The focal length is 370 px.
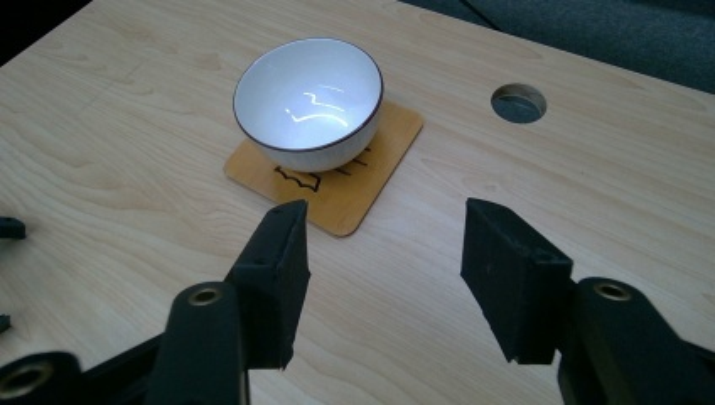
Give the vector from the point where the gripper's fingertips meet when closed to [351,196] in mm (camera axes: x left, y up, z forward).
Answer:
(13, 11, 198)

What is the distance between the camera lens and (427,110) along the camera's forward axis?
0.350m

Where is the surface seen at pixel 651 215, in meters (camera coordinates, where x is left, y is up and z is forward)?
(-0.229, -0.010, 0.282)

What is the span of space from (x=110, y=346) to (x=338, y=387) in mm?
176

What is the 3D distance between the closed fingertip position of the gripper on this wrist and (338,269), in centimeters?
17.9

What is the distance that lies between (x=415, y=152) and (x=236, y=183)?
16.3 centimetres

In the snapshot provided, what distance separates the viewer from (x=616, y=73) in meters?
0.350

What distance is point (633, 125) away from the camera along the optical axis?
32.1 cm

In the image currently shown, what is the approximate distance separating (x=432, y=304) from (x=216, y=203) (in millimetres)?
201

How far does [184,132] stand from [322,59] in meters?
0.164

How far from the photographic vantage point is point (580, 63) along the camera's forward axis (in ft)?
1.183

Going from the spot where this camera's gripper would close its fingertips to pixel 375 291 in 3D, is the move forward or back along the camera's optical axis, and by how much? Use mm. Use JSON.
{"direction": "forward", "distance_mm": 162}

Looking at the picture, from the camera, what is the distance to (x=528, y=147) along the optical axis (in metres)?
0.321

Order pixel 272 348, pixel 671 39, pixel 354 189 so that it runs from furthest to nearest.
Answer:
pixel 671 39 > pixel 354 189 > pixel 272 348

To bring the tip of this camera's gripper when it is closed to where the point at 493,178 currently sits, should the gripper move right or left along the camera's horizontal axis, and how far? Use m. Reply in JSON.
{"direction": "right", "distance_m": 0.106}

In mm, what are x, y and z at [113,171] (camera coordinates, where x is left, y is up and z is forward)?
(234, 30, 351)

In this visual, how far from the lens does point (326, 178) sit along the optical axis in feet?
1.052

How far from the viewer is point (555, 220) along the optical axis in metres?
0.288

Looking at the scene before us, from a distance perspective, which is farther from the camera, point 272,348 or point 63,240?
point 63,240

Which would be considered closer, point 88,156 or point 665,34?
point 88,156

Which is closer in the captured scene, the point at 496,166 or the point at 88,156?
the point at 496,166

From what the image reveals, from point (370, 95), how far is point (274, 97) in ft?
0.254

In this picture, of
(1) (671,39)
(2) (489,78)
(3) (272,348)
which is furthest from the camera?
(1) (671,39)

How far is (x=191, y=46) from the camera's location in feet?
1.401

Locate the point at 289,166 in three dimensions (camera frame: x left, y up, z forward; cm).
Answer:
(5.2, 2.8, 28.3)

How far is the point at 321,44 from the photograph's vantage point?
306mm

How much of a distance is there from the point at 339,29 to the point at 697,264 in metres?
0.390
